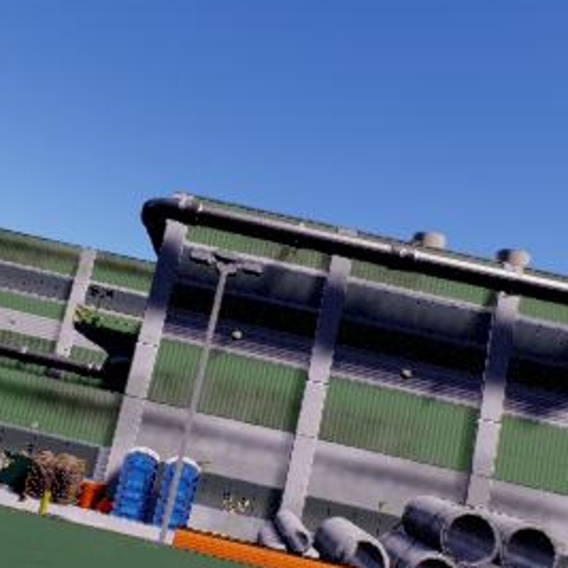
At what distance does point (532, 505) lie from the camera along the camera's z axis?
102ft

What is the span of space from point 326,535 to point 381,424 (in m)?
6.09

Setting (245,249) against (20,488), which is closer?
(20,488)

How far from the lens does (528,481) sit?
3136 centimetres

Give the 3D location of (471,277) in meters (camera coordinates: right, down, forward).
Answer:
(8.32, -0.17, 31.55)

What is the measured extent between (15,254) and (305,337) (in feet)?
85.6

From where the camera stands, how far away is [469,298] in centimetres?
3304

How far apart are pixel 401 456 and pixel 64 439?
1531 centimetres

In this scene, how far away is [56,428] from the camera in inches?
1183

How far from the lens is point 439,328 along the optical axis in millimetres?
32671

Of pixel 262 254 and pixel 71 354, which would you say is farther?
pixel 71 354

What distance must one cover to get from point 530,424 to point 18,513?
30843mm

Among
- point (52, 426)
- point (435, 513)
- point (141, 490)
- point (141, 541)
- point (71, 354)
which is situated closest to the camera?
point (141, 541)

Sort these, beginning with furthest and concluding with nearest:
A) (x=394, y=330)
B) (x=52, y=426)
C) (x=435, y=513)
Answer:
(x=394, y=330), (x=52, y=426), (x=435, y=513)

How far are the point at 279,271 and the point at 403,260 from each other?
574cm

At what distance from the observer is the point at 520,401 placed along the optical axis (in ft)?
105

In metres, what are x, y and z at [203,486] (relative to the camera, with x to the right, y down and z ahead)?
(-3.72, 9.22, 30.17)

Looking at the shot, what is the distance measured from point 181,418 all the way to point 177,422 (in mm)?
272

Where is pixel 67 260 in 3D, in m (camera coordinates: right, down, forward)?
(-15.71, -1.54, 47.94)

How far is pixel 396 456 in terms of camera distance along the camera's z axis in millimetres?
30835

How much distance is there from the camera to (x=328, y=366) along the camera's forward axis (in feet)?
103

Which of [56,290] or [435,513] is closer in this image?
[435,513]

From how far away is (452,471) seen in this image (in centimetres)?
3115
